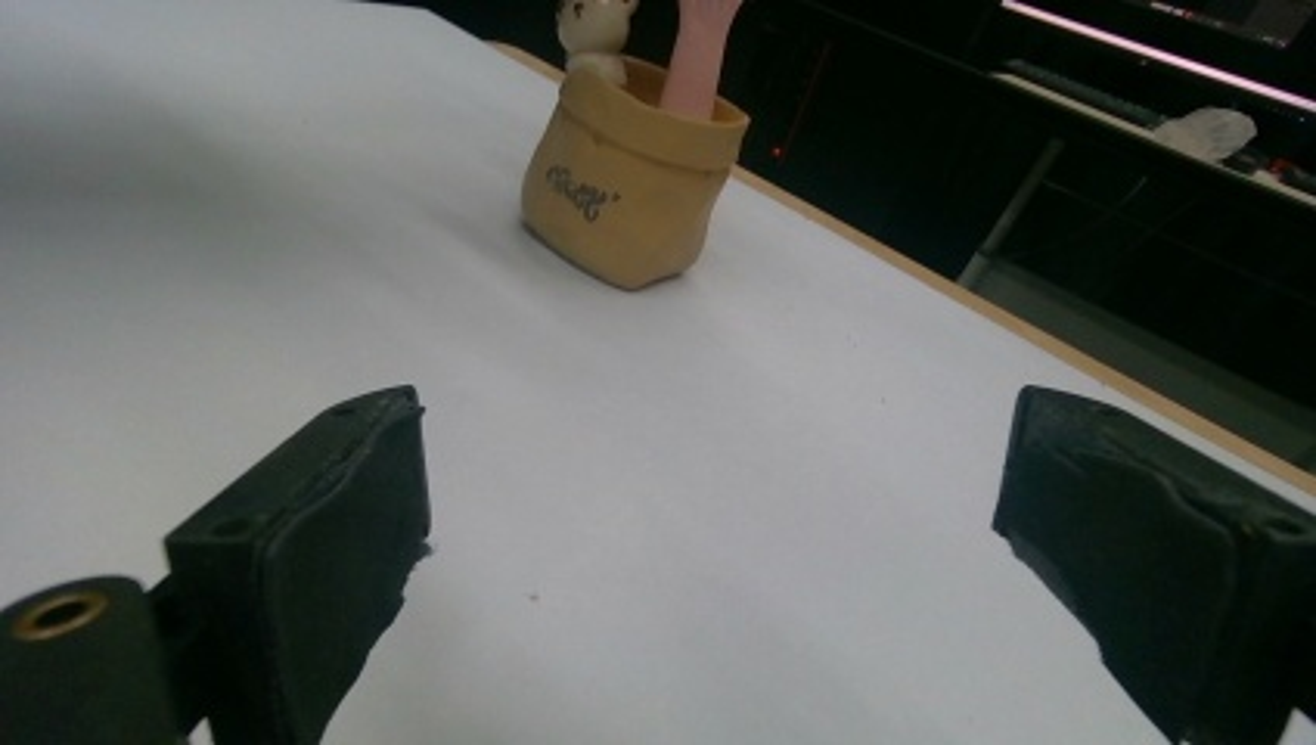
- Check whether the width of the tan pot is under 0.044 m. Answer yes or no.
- No.
